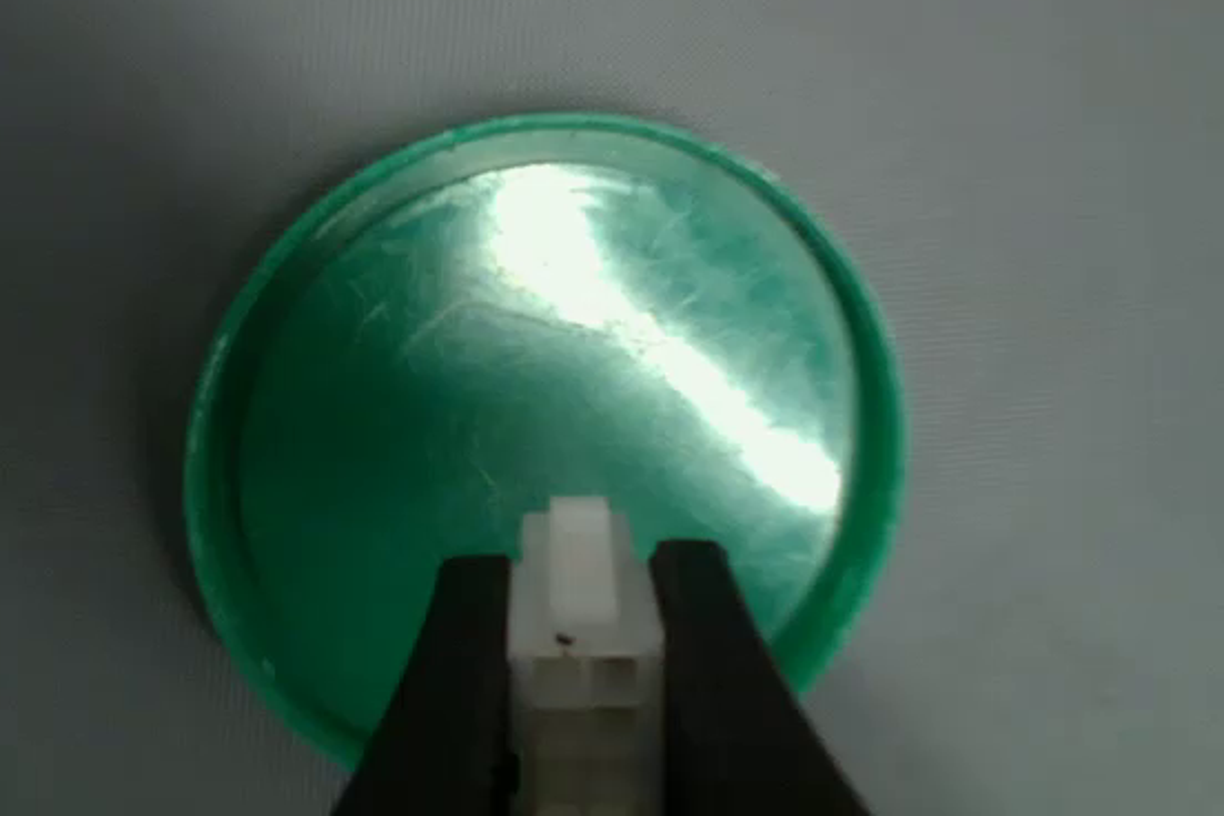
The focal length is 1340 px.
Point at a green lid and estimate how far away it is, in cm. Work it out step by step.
Pixel: (468, 395)
Edge pixels: (185, 482), (894, 363)
Size in the image = sqrt((894 - 185)**2 + (482 - 363)**2) = 719 px
True size ~ 8.5 cm
Distance from the camera = focal length * true size / size in the image = 1340 * 8.5 / 719 = 15.8 cm
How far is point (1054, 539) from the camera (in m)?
0.180
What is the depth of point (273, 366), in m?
0.156
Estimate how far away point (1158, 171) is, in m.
0.171
